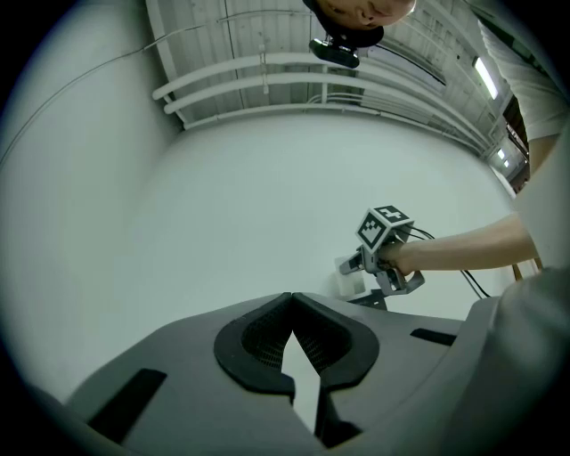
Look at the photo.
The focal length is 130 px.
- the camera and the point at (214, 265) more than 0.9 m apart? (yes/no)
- No
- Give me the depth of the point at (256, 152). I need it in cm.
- Its depth is about 73.0 cm.
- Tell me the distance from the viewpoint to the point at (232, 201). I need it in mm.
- Estimated at 555 mm.
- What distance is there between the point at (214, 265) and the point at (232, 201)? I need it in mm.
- Around 278 mm, point to point.
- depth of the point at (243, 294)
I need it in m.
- About 0.380 m.
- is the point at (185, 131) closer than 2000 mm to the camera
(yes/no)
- Yes
